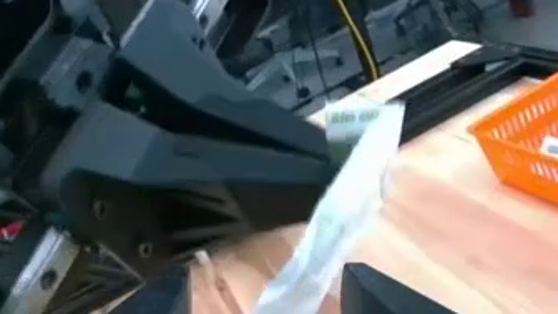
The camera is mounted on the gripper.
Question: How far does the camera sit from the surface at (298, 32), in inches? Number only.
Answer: 135.7

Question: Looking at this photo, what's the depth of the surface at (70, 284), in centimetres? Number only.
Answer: 15.5

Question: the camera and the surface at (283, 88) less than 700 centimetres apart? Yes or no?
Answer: Yes

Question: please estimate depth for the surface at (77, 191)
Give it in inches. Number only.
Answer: 5.3

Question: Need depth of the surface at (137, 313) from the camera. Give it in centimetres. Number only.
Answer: 7.7

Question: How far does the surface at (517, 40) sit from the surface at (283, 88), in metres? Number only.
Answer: 1.258

